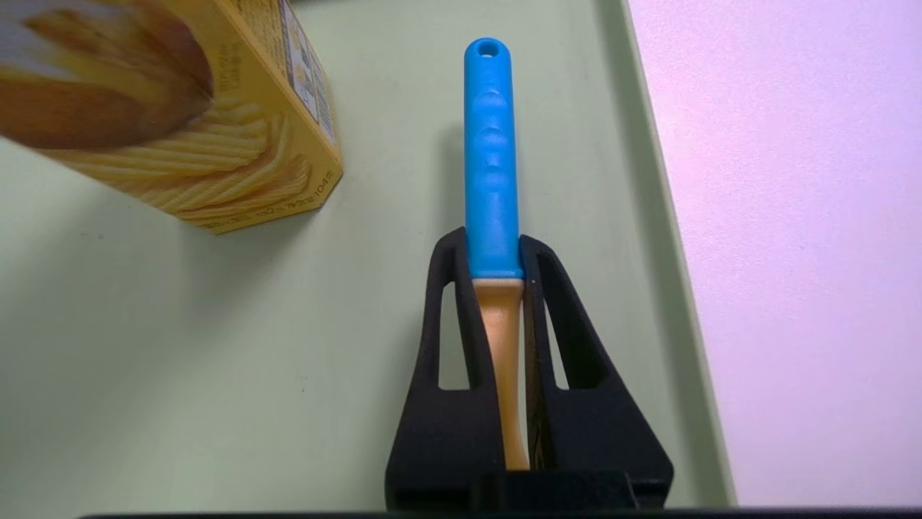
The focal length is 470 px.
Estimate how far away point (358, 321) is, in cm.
15.5
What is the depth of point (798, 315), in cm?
15.2
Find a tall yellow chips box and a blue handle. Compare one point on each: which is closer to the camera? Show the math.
Tall yellow chips box: pixel (164, 92), depth: about 8.8 cm
Blue handle: pixel (491, 200), depth: about 14.4 cm
Compare the depths: 8.8 < 14.4
Closer: tall yellow chips box
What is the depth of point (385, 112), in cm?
17.1
